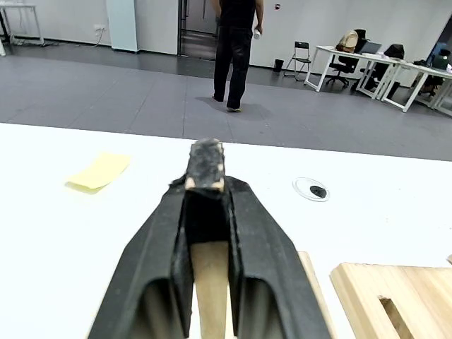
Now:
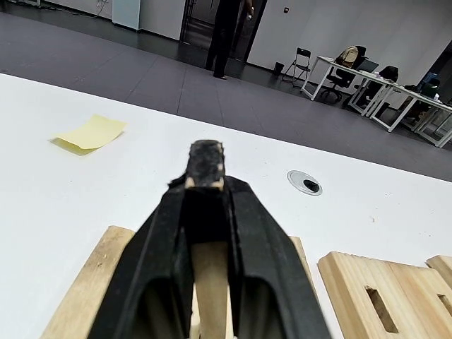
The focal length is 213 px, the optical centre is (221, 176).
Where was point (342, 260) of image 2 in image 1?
[353, 271]
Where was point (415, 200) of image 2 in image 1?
[433, 190]
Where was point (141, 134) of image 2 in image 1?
[145, 164]
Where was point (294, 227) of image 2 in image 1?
[303, 238]
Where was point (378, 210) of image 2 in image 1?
[392, 207]
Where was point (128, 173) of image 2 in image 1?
[136, 206]
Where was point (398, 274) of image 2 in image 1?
[414, 278]
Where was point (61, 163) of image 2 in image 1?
[74, 206]
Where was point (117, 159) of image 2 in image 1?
[125, 193]
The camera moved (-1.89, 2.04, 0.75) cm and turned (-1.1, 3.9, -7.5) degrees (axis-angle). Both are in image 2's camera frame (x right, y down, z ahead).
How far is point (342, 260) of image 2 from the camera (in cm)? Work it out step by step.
Same point in image 1: (353, 271)
Lens distortion: small
Without the rotation = (353, 271) rotated by (1.1, -3.9, 7.5) degrees = (320, 278)
Parallax in x = 320 − 342 = -22 px
Pixels from centre = 320 − 221 = 99 px
Depth = (focal length × move right − pixels from centre × move ahead) ÷ parallax = (213 × (-1.89) − 99 × 0.75) ÷ (-22) = (-402.57 − 74.25) ÷ (-22) = -476.82 ÷ (-22) = 21.7 cm
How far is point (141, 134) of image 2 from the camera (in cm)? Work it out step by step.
Same point in image 1: (145, 164)
Lens distortion: small
Without the rotation = (145, 164) rotated by (1.1, -3.9, 7.5) degrees = (131, 148)
Parallax in y = 148 − 134 = 14 px
Pixels from centre = 148 − 176 = -28 px
Depth = (focal length × move down − pixels from centre × move ahead) ÷ parallax = (213 × 2.04 − (-28) × 0.75) ÷ 14 = (434.52 − (-21)) ÷ 14 = 455.52 ÷ 14 = 32.5 cm
